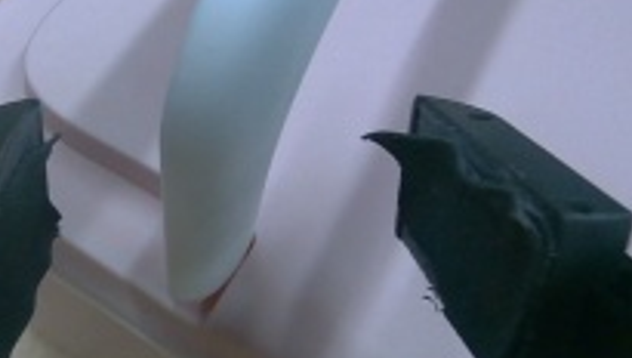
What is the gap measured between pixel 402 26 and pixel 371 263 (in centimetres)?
7.6

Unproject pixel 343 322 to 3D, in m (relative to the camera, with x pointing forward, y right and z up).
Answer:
(0.143, 0.005, -0.030)

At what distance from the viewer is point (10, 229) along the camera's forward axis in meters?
0.080

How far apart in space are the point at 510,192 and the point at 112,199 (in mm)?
95

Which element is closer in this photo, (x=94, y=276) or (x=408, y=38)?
(x=94, y=276)

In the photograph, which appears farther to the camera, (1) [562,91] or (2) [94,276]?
(1) [562,91]

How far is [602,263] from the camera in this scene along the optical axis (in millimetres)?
82

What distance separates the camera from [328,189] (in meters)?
0.160

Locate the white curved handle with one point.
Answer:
[285, 26]

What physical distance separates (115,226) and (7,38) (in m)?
0.062

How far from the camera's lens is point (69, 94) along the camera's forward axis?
15.4cm

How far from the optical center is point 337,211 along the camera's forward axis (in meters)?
0.158

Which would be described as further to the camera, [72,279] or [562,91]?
[562,91]

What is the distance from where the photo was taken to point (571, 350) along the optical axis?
0.086m

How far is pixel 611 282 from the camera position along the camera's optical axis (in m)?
0.083

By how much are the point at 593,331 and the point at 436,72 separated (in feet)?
0.379

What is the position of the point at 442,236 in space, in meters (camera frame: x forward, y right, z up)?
(0.100, 0.017, -0.008)

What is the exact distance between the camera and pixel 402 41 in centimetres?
19.2
